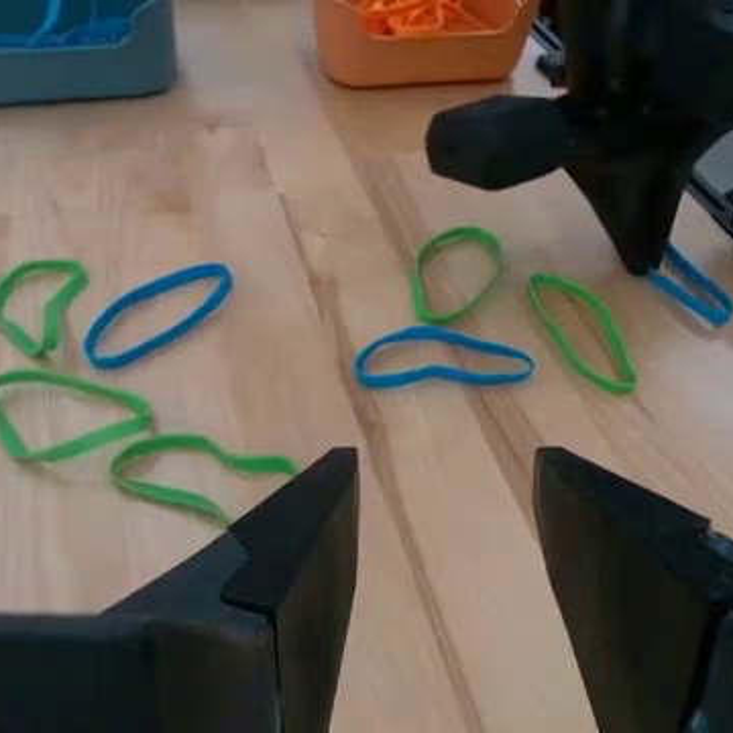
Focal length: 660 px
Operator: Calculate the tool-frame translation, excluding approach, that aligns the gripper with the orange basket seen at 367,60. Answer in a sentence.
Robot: To line the gripper up with the orange basket seen at 367,60 in its own frame, it should move 25 mm to the left and 101 mm up.
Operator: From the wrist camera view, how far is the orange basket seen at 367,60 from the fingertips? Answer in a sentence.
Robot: The separation between the fingertips and the orange basket seen at 367,60 measures 386 mm.
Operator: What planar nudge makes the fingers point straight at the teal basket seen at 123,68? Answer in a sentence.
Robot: The sideways and vertical offset from the gripper's axis to the teal basket seen at 123,68 is 175 mm to the left and 94 mm up.
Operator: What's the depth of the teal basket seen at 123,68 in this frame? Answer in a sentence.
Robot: The picture puts the teal basket seen at 123,68 at a depth of 405 mm.
